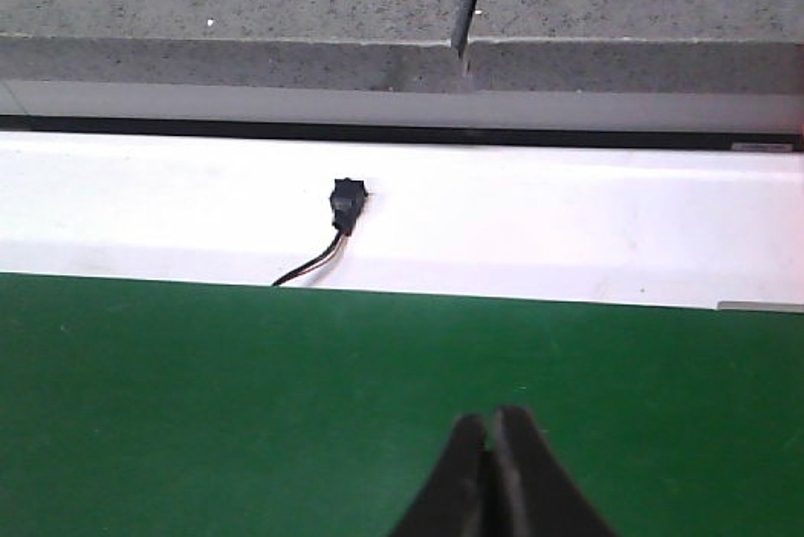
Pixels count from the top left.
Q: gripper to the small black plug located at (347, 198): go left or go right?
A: left
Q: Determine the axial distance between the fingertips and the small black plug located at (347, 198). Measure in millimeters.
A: 391 mm
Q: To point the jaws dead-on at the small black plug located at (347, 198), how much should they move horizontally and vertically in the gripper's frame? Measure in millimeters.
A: left 97 mm / down 64 mm
